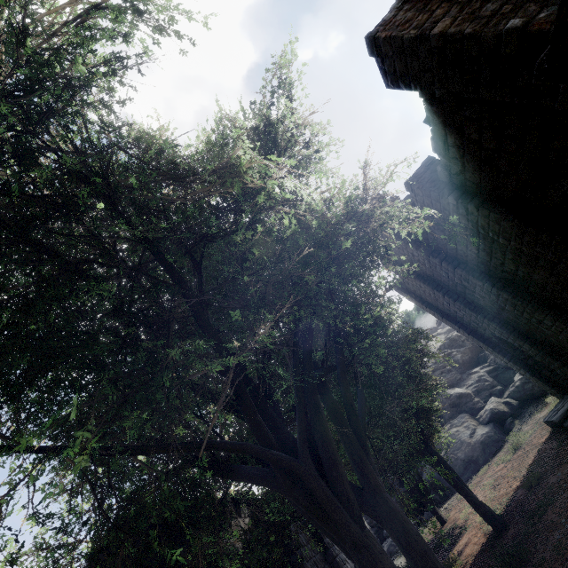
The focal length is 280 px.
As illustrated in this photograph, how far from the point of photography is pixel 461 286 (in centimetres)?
1516

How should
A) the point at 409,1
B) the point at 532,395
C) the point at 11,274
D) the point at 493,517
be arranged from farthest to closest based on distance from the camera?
the point at 532,395 > the point at 493,517 > the point at 409,1 > the point at 11,274

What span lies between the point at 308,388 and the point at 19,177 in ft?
14.1

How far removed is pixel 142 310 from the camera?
304cm

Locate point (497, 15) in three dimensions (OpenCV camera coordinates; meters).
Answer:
(3.67, -4.62, 4.89)

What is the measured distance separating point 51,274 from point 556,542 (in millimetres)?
13359

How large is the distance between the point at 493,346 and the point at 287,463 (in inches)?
812

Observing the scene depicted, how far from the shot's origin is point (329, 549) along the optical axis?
12.0 m

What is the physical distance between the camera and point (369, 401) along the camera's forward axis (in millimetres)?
7285

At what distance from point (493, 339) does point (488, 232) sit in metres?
12.3

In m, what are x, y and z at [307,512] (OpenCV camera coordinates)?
(0.30, 2.95, 3.67)

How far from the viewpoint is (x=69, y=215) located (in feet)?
8.64

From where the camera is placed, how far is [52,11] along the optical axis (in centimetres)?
241

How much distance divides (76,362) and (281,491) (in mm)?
3030

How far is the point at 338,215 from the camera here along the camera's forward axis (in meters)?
3.24

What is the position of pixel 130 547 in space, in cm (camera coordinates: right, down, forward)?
(-166, 284, 306)

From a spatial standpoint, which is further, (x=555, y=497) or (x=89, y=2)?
(x=555, y=497)

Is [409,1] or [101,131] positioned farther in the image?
[409,1]

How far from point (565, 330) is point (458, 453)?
18.0 metres

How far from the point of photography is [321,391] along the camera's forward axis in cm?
556

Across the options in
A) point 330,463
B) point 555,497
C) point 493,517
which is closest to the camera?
point 330,463

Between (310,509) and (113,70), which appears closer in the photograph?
(113,70)

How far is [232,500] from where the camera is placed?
8453mm
